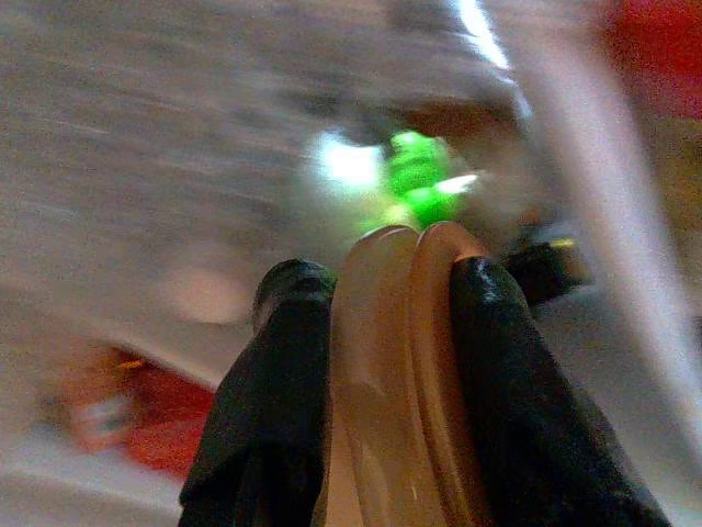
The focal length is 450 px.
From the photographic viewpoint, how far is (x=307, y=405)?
0.193ft

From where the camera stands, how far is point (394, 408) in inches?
2.69

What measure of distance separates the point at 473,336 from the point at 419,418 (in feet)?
0.05

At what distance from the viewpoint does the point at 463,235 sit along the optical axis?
101mm

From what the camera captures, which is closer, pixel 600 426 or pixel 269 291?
pixel 600 426

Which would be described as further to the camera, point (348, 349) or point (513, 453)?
point (348, 349)

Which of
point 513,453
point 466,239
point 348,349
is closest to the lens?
point 513,453

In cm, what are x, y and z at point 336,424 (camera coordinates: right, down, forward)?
(-0.3, 2.7, 7.3)

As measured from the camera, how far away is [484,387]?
62 millimetres

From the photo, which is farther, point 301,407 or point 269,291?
point 269,291

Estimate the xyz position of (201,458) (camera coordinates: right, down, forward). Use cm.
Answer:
(-2.1, 2.7, 6.0)

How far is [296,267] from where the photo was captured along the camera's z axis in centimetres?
8.9

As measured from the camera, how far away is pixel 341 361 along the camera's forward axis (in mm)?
77

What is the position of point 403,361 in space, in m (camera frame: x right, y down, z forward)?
(0.008, 0.016, 0.072)

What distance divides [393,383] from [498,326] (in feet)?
0.06

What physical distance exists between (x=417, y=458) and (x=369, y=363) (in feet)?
0.06

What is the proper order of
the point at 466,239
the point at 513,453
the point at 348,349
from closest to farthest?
the point at 513,453
the point at 348,349
the point at 466,239

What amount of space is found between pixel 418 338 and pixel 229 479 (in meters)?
0.03

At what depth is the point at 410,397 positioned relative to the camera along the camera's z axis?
0.07 meters

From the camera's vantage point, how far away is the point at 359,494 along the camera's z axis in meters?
0.07

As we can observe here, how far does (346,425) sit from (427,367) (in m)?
0.02

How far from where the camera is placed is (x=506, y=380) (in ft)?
0.20
